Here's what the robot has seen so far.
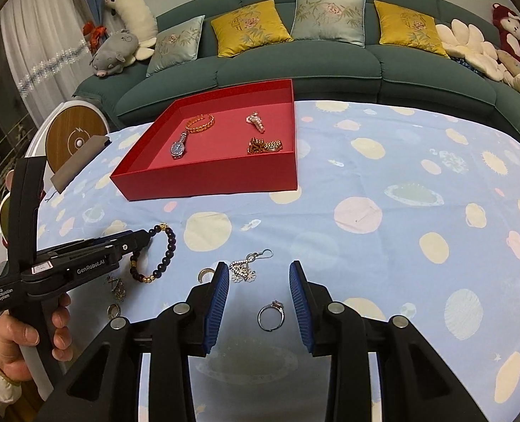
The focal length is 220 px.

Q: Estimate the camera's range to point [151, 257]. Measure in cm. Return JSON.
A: {"answer_cm": 20.6}
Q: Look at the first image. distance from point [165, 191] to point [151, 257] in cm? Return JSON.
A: {"answer_cm": 8.6}
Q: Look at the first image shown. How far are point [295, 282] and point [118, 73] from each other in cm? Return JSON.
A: {"answer_cm": 155.4}
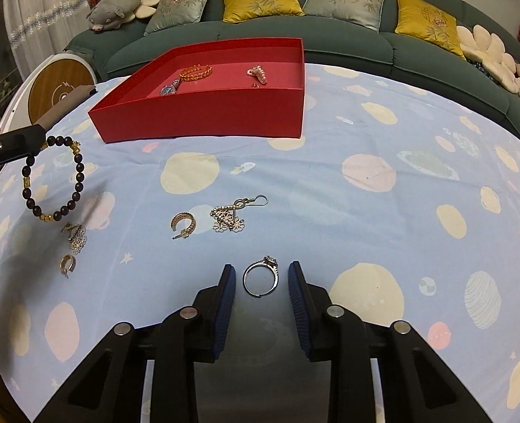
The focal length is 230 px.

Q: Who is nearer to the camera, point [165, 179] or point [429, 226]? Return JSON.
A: {"answer": "point [429, 226]"}
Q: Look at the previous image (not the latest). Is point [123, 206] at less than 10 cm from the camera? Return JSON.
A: {"answer": false}
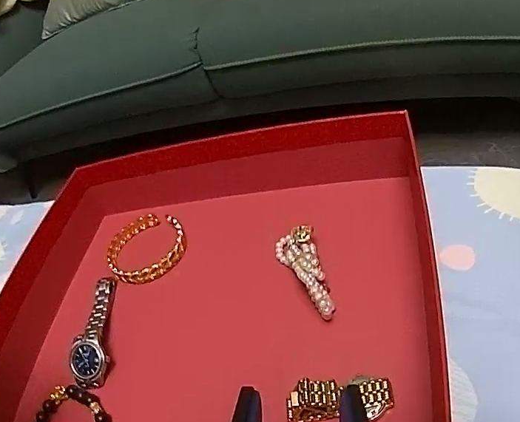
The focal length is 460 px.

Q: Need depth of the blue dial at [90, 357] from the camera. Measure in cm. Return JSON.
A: {"answer_cm": 22.9}
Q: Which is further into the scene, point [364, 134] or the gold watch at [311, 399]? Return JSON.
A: {"answer": "point [364, 134]"}
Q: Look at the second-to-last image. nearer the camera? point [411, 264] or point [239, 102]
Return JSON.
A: {"answer": "point [411, 264]"}
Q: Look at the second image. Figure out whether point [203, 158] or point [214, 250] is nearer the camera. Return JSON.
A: {"answer": "point [214, 250]"}
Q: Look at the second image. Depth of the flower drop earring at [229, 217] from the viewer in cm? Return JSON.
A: {"answer_cm": 15.1}
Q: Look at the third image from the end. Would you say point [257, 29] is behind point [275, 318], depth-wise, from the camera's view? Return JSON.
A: {"answer": true}
